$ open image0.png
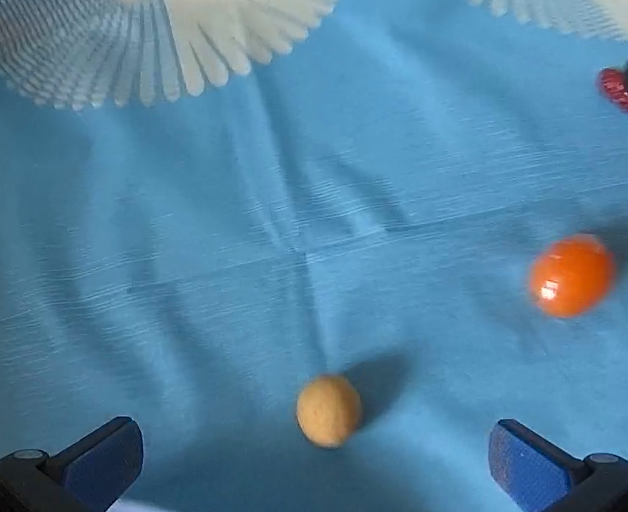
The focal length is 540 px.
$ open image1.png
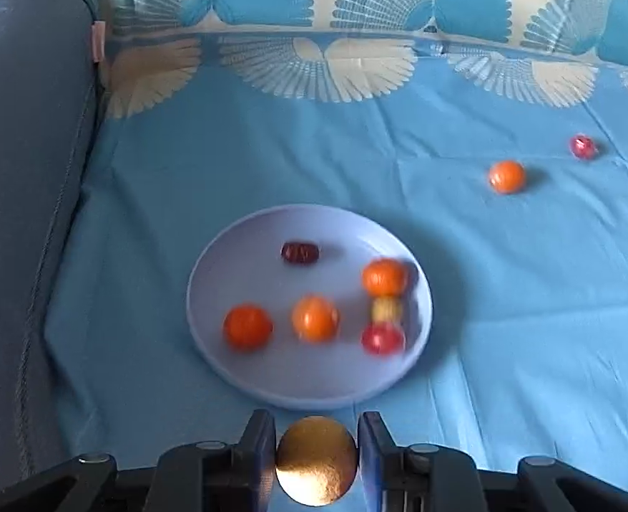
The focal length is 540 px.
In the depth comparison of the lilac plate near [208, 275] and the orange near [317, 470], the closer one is the orange.
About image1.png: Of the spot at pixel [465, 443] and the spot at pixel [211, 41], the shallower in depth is the spot at pixel [465, 443].
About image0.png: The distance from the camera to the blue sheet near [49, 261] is 24 centimeters.
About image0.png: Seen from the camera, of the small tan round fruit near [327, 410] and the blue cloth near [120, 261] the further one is the blue cloth.
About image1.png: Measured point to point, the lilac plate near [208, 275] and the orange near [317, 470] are 33 centimeters apart.
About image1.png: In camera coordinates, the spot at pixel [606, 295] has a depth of 47 centimeters.
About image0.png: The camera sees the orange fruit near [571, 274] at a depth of 21 centimeters.
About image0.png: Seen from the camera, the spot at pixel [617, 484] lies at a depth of 8 centimeters.
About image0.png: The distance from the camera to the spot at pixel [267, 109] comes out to 27 centimeters.
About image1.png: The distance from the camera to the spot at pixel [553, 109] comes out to 66 centimeters.
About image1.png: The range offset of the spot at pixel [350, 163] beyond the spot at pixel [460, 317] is 12 centimeters.
